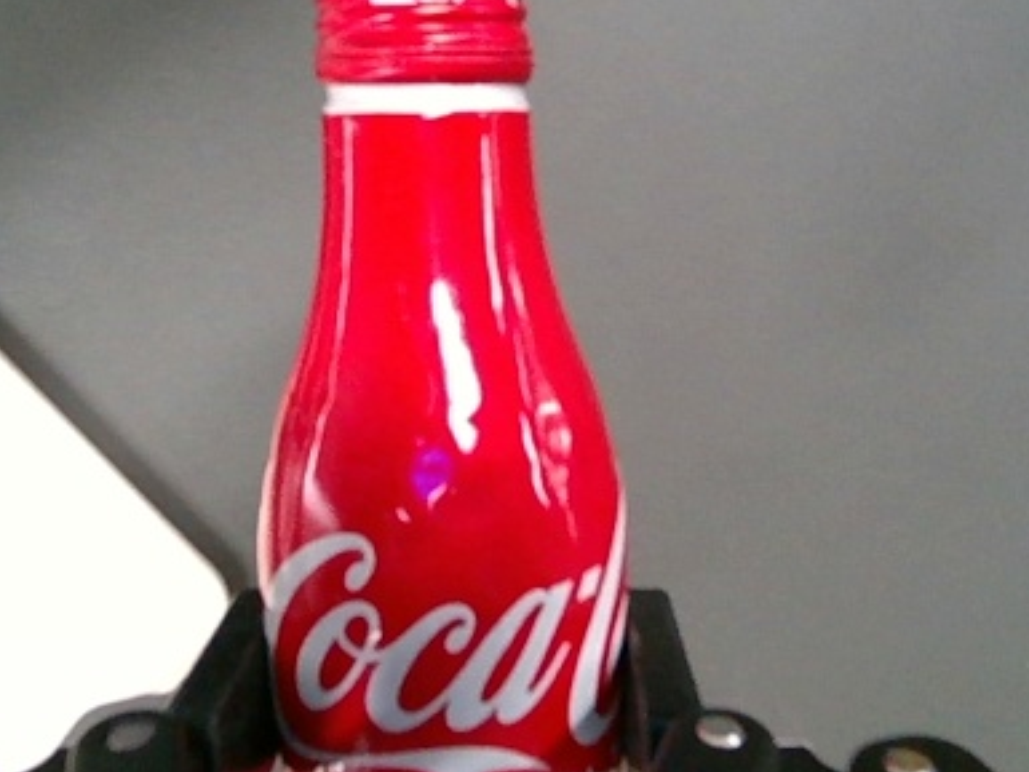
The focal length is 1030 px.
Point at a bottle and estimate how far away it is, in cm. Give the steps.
Position in the image: (442, 506)
Endpoints: (276, 428), (605, 428)
Size in pixels = 605 − 276 = 329 px
Real size ≈ 4.3 cm
Distance from the camera = focal length × real size ÷ size in pixels = 1030 × 4.3 ÷ 329 = 13.5 cm
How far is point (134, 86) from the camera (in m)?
0.432
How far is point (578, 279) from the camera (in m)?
0.463
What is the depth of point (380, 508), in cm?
12.6
